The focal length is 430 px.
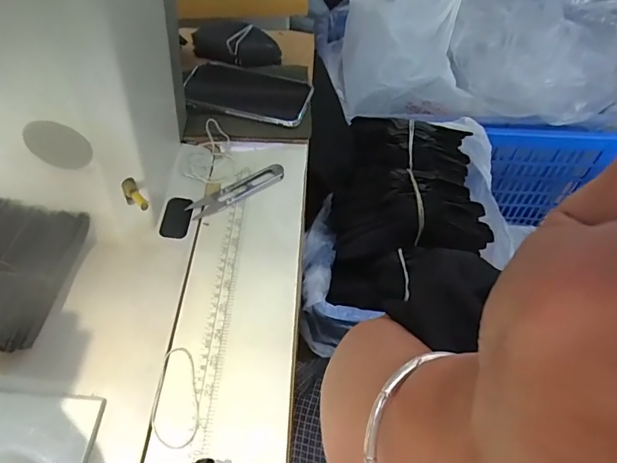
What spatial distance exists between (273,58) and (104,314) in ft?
1.307

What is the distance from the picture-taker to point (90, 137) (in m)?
0.321

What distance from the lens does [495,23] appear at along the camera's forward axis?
0.779 meters

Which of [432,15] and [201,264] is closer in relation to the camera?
[201,264]

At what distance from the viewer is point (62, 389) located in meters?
0.346

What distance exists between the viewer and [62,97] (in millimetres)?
298

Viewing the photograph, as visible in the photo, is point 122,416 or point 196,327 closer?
point 122,416

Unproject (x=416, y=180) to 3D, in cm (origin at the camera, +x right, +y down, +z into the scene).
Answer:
(15.5, -7.4, 61.2)

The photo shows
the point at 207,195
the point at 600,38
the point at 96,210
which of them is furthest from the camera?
the point at 600,38

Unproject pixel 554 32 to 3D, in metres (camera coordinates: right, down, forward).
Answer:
(0.400, -0.324, 0.694)

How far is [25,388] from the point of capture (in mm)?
342

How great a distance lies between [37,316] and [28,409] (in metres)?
0.071

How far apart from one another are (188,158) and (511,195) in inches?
28.53

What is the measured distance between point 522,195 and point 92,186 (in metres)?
0.863

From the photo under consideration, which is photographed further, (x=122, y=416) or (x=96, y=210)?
(x=96, y=210)

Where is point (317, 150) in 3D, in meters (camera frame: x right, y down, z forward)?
(0.013, -0.121, 0.639)

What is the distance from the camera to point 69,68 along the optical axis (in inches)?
11.34

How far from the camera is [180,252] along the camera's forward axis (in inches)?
17.37

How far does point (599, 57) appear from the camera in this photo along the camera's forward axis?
70.2cm

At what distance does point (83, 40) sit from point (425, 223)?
0.444 m

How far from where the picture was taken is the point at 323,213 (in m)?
0.682

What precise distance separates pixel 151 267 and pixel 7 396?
0.153 m

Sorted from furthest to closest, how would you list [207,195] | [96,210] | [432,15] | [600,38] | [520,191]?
[520,191]
[432,15]
[600,38]
[207,195]
[96,210]
